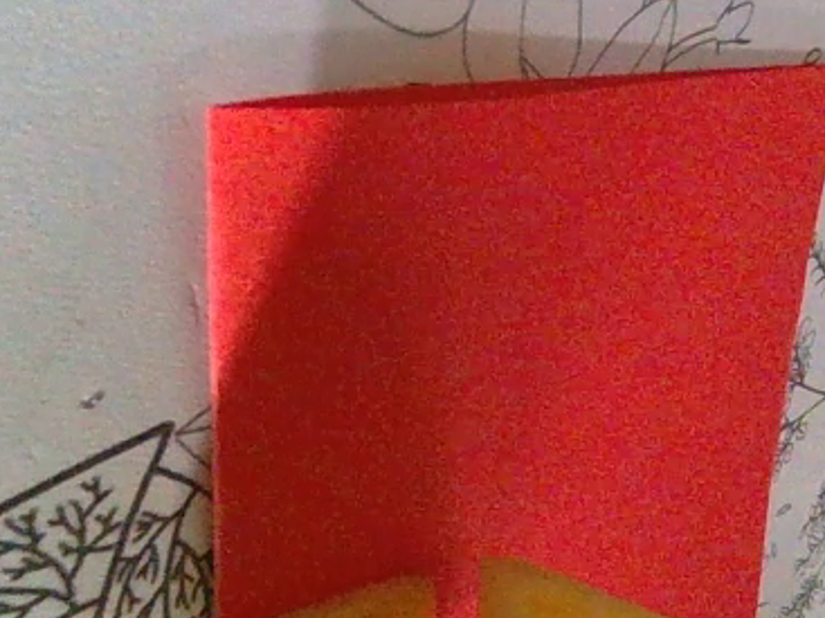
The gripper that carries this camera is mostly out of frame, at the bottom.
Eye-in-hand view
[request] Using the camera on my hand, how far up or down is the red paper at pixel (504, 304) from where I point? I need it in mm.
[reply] 32 millimeters up
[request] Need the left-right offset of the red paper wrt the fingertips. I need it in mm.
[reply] 5 millimeters right
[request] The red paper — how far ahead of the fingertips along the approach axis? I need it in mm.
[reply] 8 millimeters
